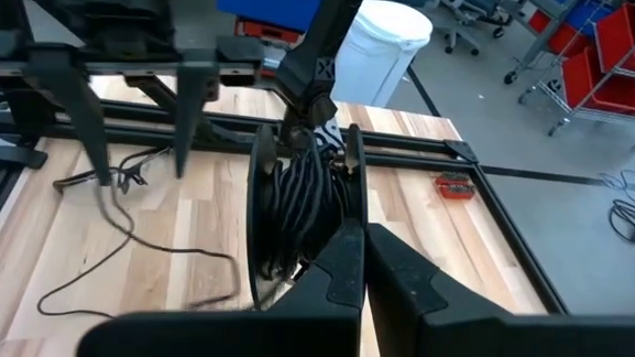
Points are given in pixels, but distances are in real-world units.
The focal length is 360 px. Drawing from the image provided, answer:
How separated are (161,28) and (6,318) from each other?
0.321m

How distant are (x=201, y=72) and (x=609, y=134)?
3.890 metres

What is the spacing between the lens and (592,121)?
10.328ft

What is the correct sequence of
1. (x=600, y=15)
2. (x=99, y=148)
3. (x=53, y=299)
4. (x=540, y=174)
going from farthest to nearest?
(x=600, y=15), (x=540, y=174), (x=53, y=299), (x=99, y=148)

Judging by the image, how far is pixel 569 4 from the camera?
2726 mm

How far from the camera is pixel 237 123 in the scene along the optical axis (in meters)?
0.595

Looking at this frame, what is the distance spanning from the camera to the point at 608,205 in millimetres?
2273

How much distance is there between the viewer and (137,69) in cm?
25.1

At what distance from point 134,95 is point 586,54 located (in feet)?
10.352

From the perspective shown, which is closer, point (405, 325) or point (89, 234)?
point (405, 325)

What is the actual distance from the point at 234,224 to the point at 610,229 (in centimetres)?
251.0

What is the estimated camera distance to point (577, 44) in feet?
8.939

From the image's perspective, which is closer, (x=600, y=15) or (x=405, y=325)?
(x=405, y=325)

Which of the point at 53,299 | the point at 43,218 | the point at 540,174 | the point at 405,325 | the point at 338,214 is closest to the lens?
the point at 405,325

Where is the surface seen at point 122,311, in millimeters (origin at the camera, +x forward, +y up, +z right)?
(378, -138, -203)

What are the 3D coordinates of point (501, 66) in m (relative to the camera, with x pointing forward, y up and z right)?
(3.415, 1.101, 1.812)

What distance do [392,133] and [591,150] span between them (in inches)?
113.43

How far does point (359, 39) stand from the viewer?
1.610 metres

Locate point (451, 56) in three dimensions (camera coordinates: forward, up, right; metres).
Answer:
(3.242, 1.130, 1.249)

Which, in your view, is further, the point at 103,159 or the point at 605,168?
the point at 605,168

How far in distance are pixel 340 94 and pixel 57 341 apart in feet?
5.566

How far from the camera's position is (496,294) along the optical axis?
52.4cm

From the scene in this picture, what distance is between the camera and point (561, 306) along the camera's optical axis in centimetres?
52.0
